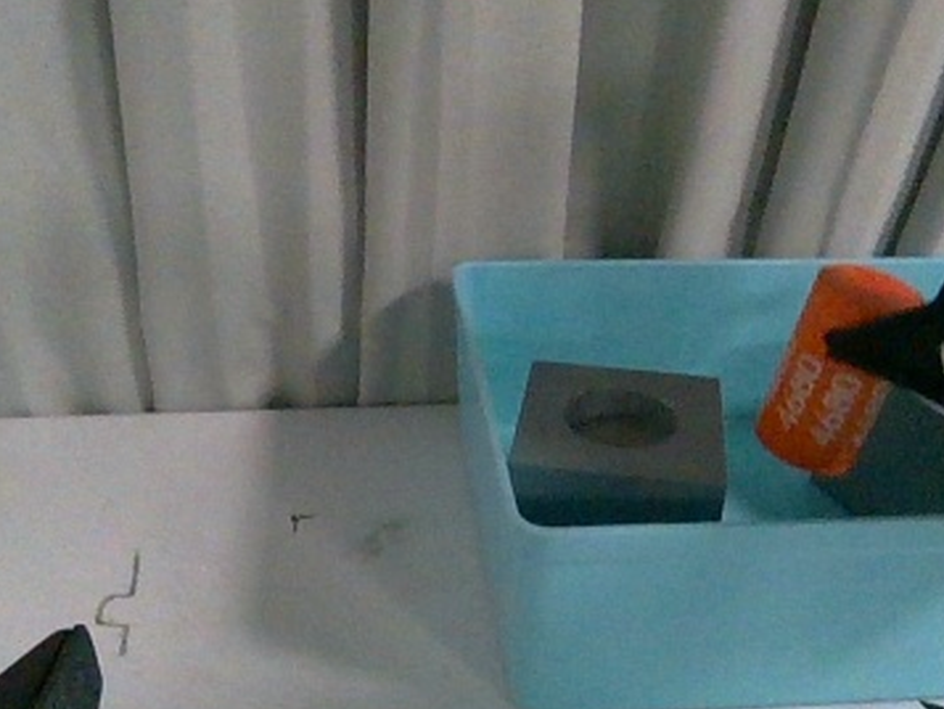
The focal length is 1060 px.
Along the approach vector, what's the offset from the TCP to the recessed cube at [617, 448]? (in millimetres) 310 millimeters.
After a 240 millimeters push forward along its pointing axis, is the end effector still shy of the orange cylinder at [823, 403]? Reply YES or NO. YES.
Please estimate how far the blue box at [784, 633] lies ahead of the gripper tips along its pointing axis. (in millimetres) 236 millimeters.
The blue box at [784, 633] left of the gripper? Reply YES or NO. NO.
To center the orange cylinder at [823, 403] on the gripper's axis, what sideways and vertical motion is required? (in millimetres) 176 millimeters to the right, 159 millimeters down.
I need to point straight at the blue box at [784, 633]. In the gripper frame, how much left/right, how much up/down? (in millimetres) 138 millimeters to the right, 208 millimeters down.
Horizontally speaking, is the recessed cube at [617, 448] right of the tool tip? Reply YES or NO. YES.
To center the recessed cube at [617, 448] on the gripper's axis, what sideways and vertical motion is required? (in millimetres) 81 millimeters to the right, 170 millimeters down.
